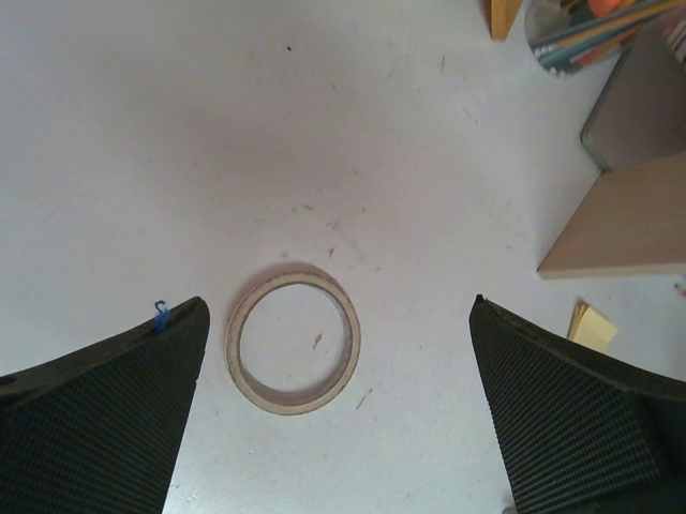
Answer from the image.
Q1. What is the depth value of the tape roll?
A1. approx. 272 millimeters

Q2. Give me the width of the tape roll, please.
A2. approx. 90 millimeters

